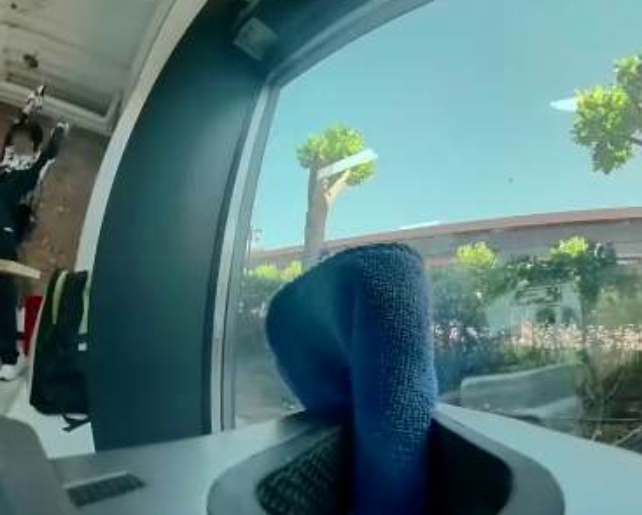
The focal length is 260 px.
The estimated depth of the blue cloth @ x=362, y=428 from the camera is 3.0 in.
The estimated depth of the spot at x=368, y=48 from the camera is 9.4 in.
Depth comparison of the spot at x=467, y=83 and the spot at x=191, y=97: the farther is the spot at x=191, y=97.
Of the spot at x=244, y=137 and the spot at x=488, y=130, the more remote from the camera is the spot at x=244, y=137.
